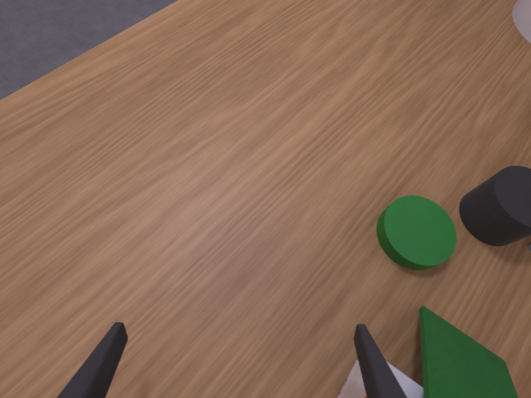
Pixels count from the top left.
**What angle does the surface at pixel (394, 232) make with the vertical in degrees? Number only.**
90

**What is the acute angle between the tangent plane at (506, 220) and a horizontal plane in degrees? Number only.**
90

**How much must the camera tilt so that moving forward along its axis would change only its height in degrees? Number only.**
26

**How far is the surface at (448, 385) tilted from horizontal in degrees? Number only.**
40

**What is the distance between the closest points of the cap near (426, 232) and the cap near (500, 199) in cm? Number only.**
1.5

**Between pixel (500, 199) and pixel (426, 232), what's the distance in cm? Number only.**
4.1

